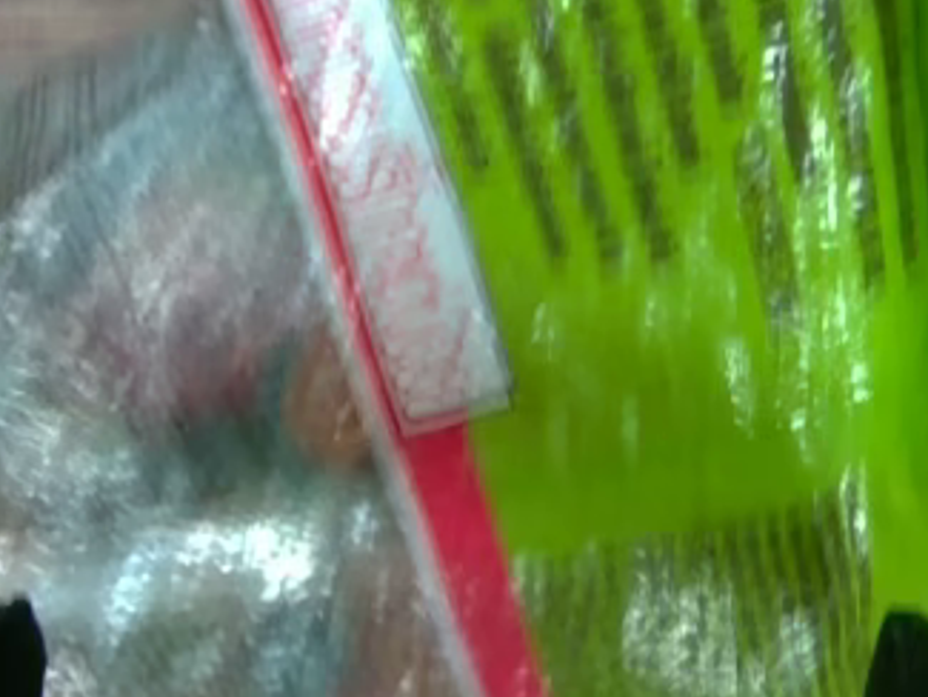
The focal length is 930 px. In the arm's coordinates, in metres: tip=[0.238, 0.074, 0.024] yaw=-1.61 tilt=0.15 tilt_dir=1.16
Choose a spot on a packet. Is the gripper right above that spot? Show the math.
Packet: pixel (466, 375)
Spot straight below the gripper: (467, 575)
Offset right in the image: about -0.001 m
Offset up in the image: about 0.025 m
Image right, in the arm's axes = (cos(yaw), sin(yaw)) = (cos(-1.61), sin(-1.61)) = (-0.039, -0.999)
Image up, in the arm's axes = (-sin(yaw), cos(yaw)) = (0.999, -0.039)
Move = offset right * image right + offset up * image up = -0.001 * (-0.039, -0.999) + 0.025 * (0.999, -0.039) = (0.025, 0.000) m
Goal = tip + move = (0.238, 0.074) + (0.025, 0.000) = (0.263, 0.074) m
Distance to move = sqrt(0.025^2 + 0.000^2) = 0.025 m
Lined up (within 0.02 m)? 0.025 >= 0.02, so no
